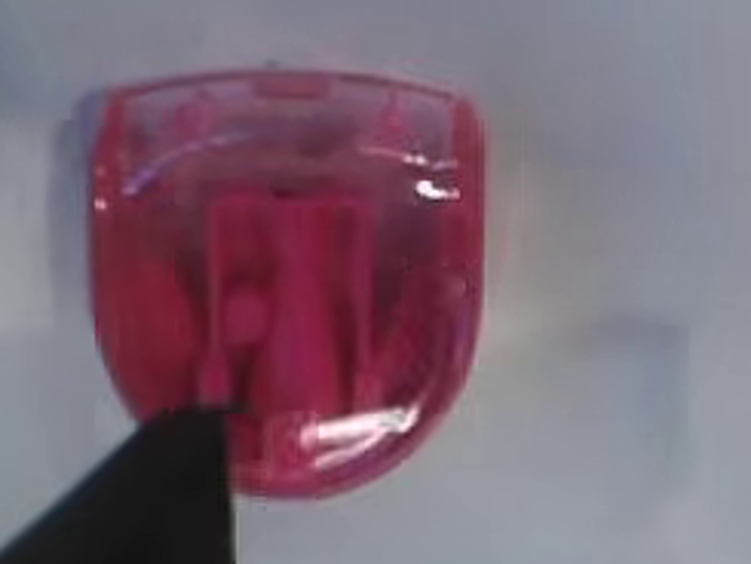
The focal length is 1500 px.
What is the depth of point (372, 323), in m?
0.14
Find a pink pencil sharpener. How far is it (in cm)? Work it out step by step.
Location: (283, 274)
Opposite edges: (286, 72), (286, 498)
Span in pixels = 498 - 72 = 426 px
True span ≈ 4.0 cm
Distance = focal length · true span / span in pixels = 1500 · 4.0 / 426 = 14.1 cm
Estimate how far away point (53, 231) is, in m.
0.15
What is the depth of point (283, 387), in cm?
14.3
